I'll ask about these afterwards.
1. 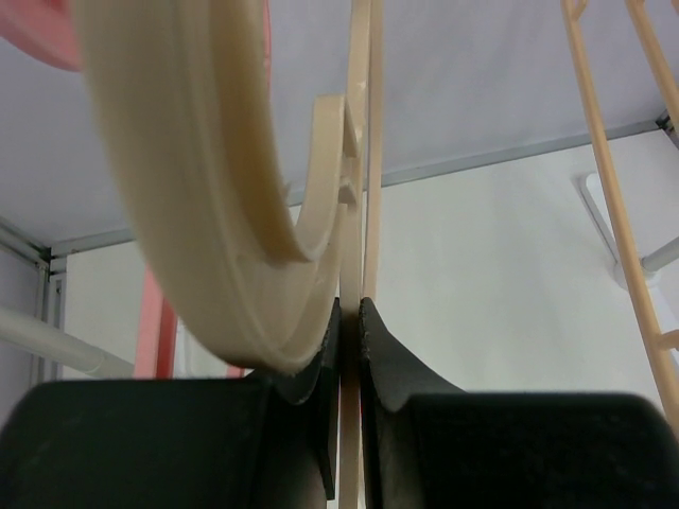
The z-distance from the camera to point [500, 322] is sixty-two centimetres.
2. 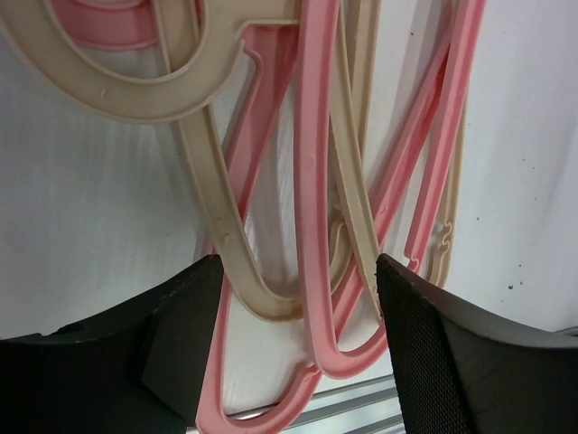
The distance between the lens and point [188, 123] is fourteen centimetres.
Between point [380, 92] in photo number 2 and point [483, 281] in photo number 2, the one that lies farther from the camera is point [483, 281] in photo number 2.
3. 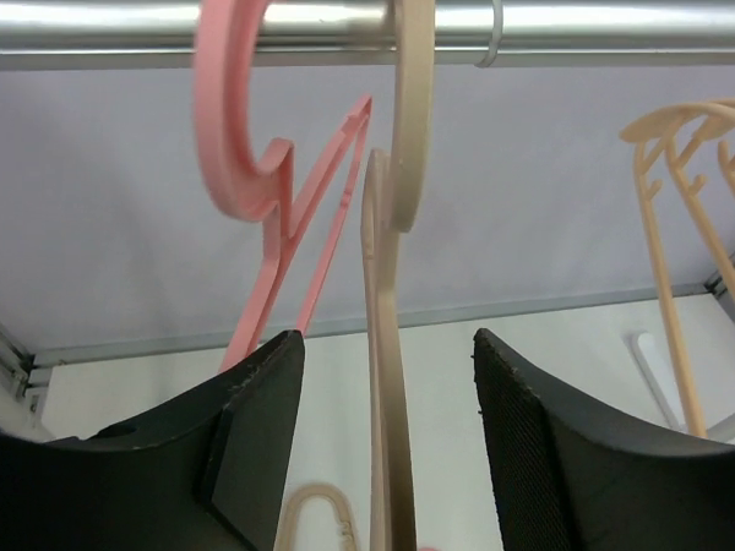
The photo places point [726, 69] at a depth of fifty-three centimetres.
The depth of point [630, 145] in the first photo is seventy-seven centimetres.
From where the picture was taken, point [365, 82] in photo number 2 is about nineteen centimetres away.
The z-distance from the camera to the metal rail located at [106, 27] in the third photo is eleven centimetres.
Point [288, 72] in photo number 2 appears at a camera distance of seventeen centimetres.
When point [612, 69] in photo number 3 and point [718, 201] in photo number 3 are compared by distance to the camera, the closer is point [612, 69] in photo number 3.
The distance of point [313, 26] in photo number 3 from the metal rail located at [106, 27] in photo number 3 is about five centimetres.
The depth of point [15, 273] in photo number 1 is sixty-five centimetres.
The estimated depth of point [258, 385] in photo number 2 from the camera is twenty-one centimetres.
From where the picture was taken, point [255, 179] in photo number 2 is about eighteen centimetres away.
